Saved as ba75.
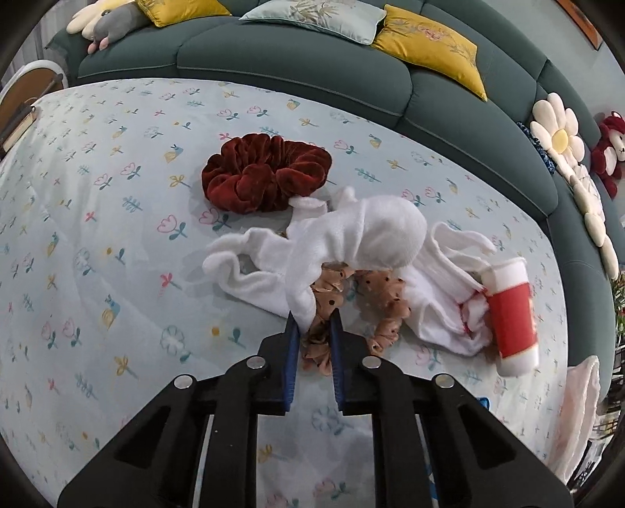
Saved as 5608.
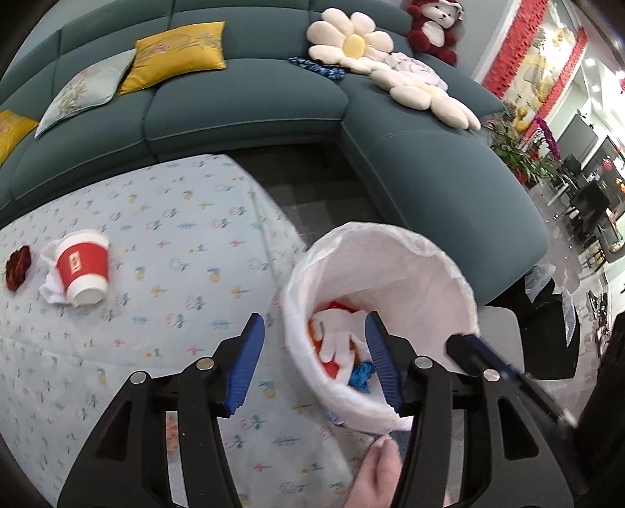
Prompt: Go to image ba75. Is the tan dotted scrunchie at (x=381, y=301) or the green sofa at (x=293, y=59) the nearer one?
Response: The tan dotted scrunchie.

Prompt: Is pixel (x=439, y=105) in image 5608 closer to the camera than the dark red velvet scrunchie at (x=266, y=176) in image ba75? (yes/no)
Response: No.

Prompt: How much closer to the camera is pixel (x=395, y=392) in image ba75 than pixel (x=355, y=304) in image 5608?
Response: 40.8cm.

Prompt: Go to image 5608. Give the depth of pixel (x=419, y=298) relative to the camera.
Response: About 36.5cm.

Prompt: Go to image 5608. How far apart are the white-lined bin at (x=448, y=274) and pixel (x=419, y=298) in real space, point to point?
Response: About 7.6cm.

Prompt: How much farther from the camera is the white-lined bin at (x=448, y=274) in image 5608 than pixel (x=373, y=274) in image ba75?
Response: 16.9cm.

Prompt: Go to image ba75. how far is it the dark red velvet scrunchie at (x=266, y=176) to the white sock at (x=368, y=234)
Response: About 8.3cm.

